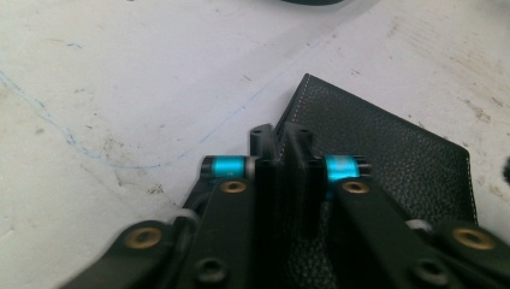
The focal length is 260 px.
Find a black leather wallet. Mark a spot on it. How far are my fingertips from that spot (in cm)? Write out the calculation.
Where the fingertips would meet: at (277, 161), depth ≈ 11.4 cm
Black leather wallet: at (420, 163), depth ≈ 13.6 cm
Forward = object depth - fingertip depth = 13.6 - 11.4 = 2.2 cm
Right of the fingertips ≈ 7.7 cm
Down from the fingertips ≈ 0.2 cm
Straight-line distance = sqrt(forward^2 + right^2 + down^2) = sqrt(2.2^2 + 7.7^2 + 0.2^2) = 8.0 cm
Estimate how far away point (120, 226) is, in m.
0.097
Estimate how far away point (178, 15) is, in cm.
17.7
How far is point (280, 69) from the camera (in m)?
0.168
